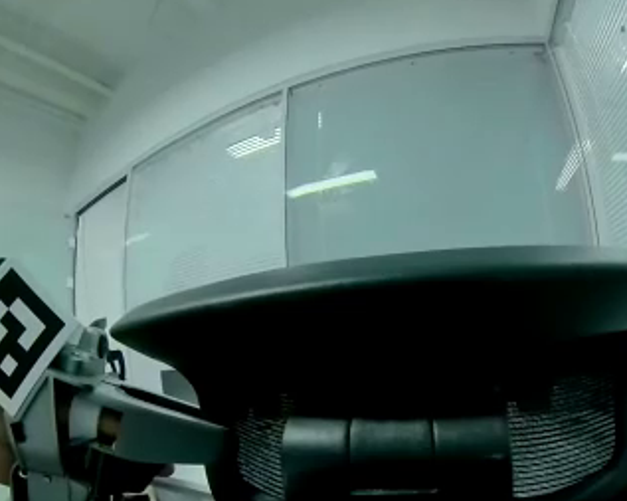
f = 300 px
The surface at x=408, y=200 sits 1.22 metres from the camera.
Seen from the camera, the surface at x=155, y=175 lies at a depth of 2.13 metres.
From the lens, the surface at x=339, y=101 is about 1.53 metres away.
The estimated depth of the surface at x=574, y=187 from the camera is 0.93 metres.
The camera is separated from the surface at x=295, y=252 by 1.41 metres.
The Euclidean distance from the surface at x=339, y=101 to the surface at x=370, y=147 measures 0.35 metres.
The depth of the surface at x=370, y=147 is 1.38 metres.
